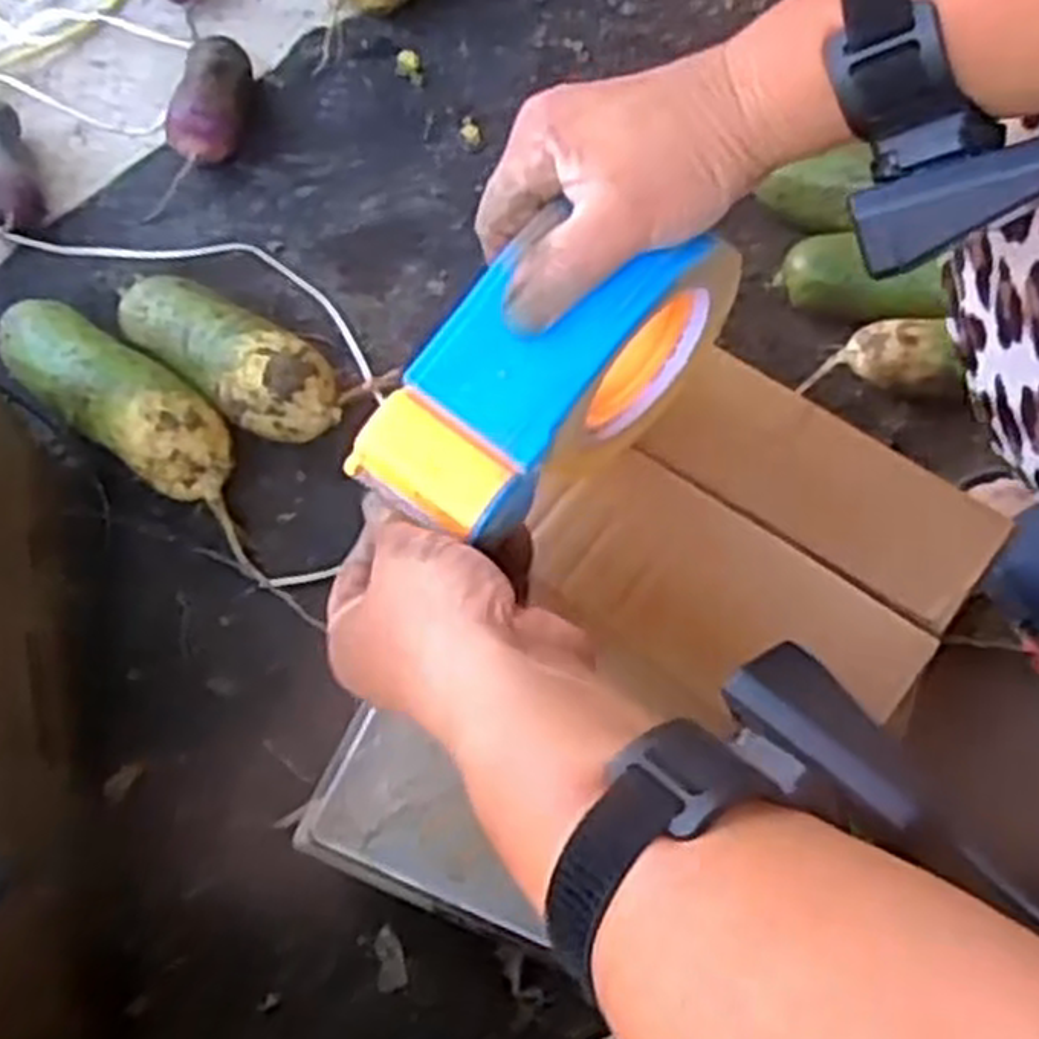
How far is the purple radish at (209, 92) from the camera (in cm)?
102.6
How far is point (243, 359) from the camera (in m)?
0.837
